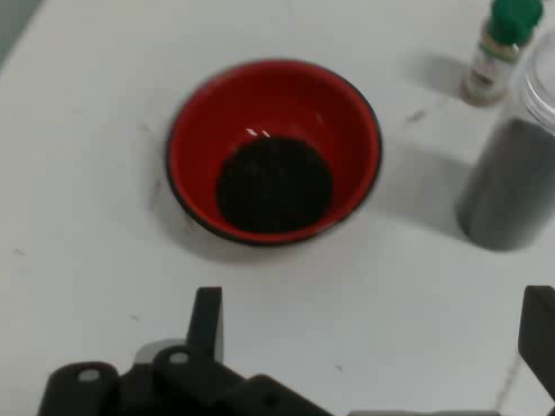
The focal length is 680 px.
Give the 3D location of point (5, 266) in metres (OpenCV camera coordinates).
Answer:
(-0.206, 0.044, 0.511)

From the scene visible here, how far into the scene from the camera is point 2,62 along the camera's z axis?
0.642 meters

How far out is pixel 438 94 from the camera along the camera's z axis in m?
0.566

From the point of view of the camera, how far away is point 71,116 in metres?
0.569

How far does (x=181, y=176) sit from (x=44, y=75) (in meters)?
0.195

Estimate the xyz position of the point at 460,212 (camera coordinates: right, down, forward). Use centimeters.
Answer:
(13.6, 0.3, 50.9)

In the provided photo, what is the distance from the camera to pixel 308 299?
492 millimetres

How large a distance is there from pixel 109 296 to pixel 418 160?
0.260m

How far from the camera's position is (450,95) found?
1.853 ft

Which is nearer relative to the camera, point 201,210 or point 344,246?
point 201,210

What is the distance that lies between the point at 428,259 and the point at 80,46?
351mm

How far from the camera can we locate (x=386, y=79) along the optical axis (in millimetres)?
575

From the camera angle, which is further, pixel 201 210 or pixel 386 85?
pixel 386 85

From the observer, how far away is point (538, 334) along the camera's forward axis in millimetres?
172

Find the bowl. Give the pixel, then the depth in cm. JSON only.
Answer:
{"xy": [276, 148], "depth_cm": 53.6}

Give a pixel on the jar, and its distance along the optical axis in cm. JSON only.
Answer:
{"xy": [537, 153], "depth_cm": 38.5}

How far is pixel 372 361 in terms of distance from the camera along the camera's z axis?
47.1cm

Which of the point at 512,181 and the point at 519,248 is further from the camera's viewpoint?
the point at 519,248

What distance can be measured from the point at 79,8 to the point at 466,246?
0.398 meters
